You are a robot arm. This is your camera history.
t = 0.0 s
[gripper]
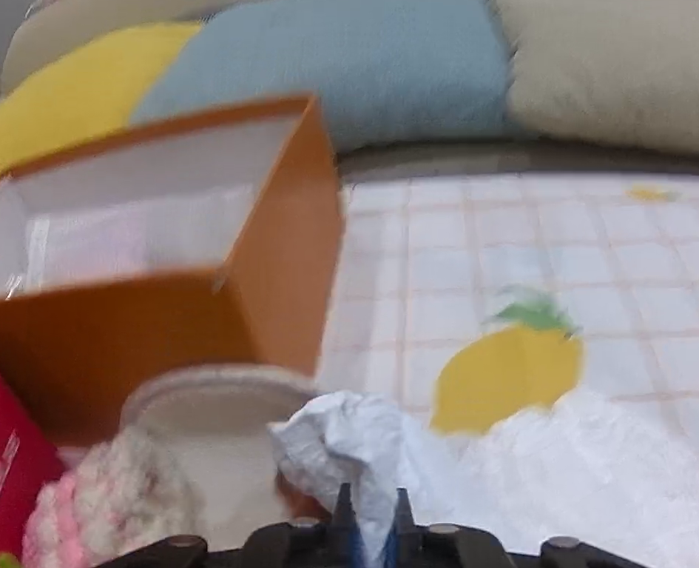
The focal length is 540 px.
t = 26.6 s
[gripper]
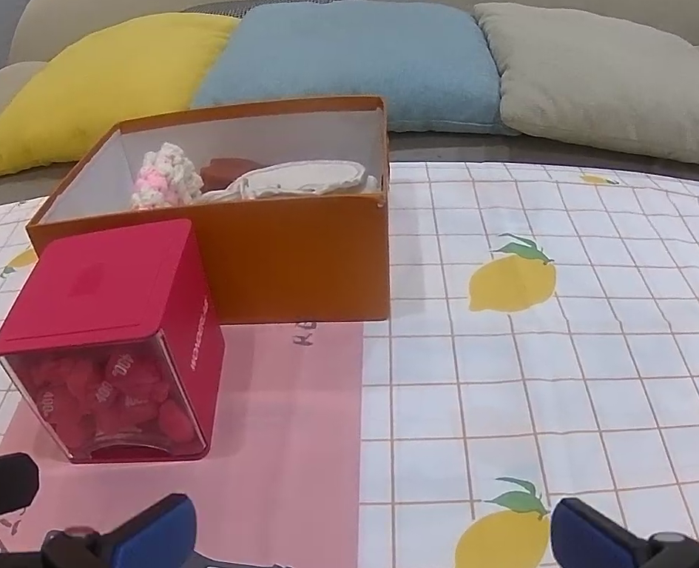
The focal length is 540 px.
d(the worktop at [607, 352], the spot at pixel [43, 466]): 17.3 inches
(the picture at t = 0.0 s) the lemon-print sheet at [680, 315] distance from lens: 11.7 inches
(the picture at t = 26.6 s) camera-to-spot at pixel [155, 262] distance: 13.1 inches
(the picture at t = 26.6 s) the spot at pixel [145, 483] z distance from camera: 13.4 inches
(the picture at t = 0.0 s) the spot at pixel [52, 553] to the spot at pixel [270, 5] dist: 28.2 inches
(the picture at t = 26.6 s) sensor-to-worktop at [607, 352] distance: 15.8 inches
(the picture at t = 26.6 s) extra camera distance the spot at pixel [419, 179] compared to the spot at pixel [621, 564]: 21.1 inches
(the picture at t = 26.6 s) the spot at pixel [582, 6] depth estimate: 44.3 inches
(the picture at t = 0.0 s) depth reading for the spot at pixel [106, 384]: 9.7 inches
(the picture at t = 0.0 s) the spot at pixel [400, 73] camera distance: 19.4 inches
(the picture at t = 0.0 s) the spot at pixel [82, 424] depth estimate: 10.6 inches
